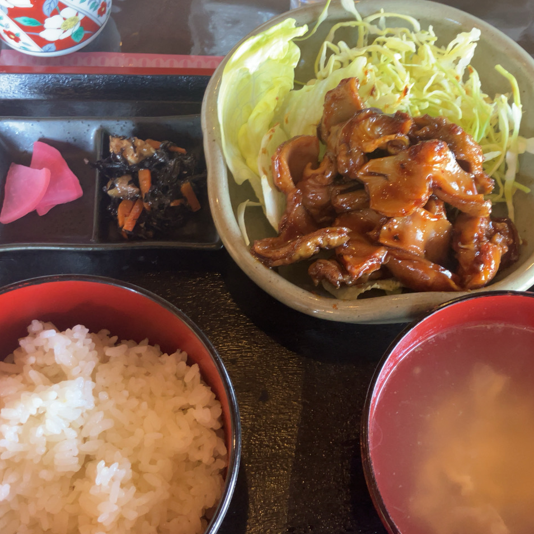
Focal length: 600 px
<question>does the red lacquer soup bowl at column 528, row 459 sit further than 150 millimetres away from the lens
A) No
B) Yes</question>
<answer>B</answer>
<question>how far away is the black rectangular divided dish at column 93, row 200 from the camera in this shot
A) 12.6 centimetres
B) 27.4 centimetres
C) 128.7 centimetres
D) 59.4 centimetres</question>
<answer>B</answer>
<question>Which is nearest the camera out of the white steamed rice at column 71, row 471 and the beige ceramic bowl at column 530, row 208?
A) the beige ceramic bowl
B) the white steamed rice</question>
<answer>B</answer>
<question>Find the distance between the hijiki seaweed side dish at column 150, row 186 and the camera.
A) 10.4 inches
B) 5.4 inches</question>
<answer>A</answer>
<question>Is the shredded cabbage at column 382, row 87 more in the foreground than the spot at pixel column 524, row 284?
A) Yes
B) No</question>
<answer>B</answer>
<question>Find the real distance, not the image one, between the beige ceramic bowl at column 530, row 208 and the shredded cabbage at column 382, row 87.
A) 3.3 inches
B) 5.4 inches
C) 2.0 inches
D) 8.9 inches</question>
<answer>A</answer>
